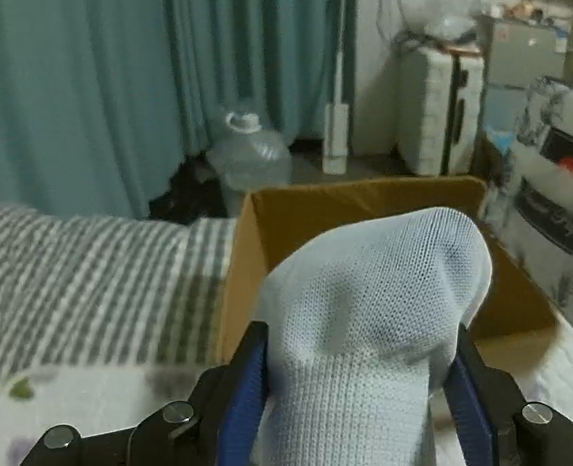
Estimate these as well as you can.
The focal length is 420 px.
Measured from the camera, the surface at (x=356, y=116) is 2.07 meters away.
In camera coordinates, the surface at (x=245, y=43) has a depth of 1.91 meters.
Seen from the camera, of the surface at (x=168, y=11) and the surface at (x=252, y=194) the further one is the surface at (x=168, y=11).
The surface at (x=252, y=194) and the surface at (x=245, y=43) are 1.80 meters apart.
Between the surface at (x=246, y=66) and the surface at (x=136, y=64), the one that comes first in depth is the surface at (x=136, y=64).
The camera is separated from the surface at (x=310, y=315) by 0.11 meters.
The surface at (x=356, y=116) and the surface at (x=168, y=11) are 1.09 meters apart.
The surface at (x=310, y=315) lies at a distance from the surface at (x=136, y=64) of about 1.69 meters.
